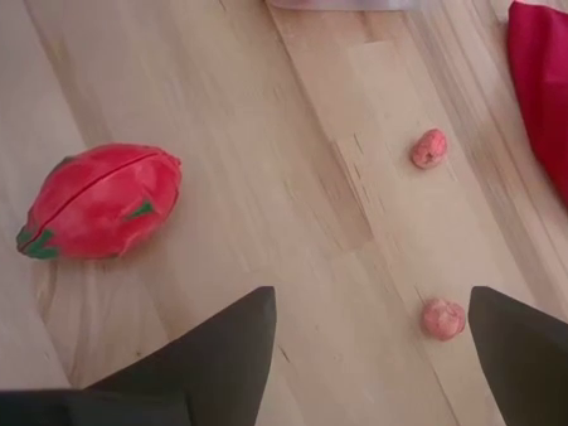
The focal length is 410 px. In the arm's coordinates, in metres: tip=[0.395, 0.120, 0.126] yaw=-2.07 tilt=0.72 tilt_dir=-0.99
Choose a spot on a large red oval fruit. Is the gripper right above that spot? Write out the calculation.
Large red oval fruit: pixel (107, 195)
Where the gripper would land: (265, 321)
Error right in the picture ≈ -0.081 m
Error up in the picture ≈ 0.048 m
Picture right, in the arm's axes = (cos(yaw), sin(yaw)) = (cos(-2.07), sin(-2.07)) = (-0.479, -0.878)
Picture up, in the arm's axes = (-sin(yaw), cos(yaw)) = (0.878, -0.479)
Move = error right · picture right + error up · picture up = -0.081 · (-0.479, -0.878) + 0.048 · (0.878, -0.479) = (0.081, 0.048) m
Goal = tip + move = (0.395, 0.120) + (0.081, 0.048) = (0.476, 0.168) m
Distance to move = √(0.081² + 0.048²) = 0.094 m
Lined up (within 0.02 m)? 0.094 ≥ 0.02, so no
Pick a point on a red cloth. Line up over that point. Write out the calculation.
Red cloth: pixel (566, 67)
Where the gripper would land: (265, 321)
Error right in the picture ≈ 0.246 m
Error up in the picture ≈ 0.217 m
Picture right, in the arm's axes = (cos(yaw), sin(yaw)) = (cos(-2.07), sin(-2.07)) = (-0.479, -0.878)
Picture up, in the arm's axes = (-sin(yaw), cos(yaw)) = (0.878, -0.479)
Move = error right · picture right + error up · picture up = 0.246 · (-0.479, -0.878) + 0.217 · (0.878, -0.479) = (0.073, -0.320) m
Goal = tip + move = (0.395, 0.120) + (0.073, -0.320) = (0.468, -0.200) m
Distance to move = √(0.073² + (-0.320)²) = 0.328 m
Lined up before moving (within 0.02 m)? 0.328 ≥ 0.02, so no
